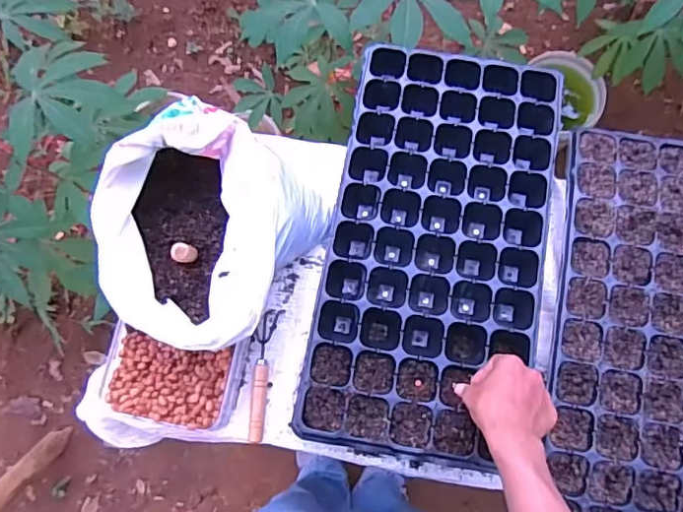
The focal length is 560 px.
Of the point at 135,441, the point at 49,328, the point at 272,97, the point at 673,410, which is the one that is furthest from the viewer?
the point at 49,328

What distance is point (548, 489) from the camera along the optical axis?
18.46 inches

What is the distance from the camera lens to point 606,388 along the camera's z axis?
2.122 feet

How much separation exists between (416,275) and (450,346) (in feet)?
0.339

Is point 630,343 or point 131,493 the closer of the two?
point 630,343

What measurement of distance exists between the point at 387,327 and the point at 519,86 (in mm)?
375

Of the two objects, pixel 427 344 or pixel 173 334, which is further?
pixel 427 344

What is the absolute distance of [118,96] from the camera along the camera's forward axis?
105.9 centimetres

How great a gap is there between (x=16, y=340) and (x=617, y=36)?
62.01 inches

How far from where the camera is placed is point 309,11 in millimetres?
919

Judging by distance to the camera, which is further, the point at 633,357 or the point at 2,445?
the point at 2,445

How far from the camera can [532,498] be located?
463 mm

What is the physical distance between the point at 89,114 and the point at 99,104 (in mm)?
27

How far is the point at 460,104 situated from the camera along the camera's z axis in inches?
29.35

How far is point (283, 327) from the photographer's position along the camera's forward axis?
2.347ft

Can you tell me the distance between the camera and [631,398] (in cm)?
64.2

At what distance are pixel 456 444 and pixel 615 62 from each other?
0.972m

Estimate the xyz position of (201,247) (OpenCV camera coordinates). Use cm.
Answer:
(-16.1, -1.0, 65.1)

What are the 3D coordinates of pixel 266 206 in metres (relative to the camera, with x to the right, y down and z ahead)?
(-0.084, -0.056, 0.628)

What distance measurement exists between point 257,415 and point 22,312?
98.4 cm

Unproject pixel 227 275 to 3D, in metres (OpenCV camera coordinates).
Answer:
(-0.125, 0.021, 0.617)

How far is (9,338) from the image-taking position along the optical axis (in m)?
1.409

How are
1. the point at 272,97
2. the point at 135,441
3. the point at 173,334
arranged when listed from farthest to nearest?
1. the point at 272,97
2. the point at 135,441
3. the point at 173,334
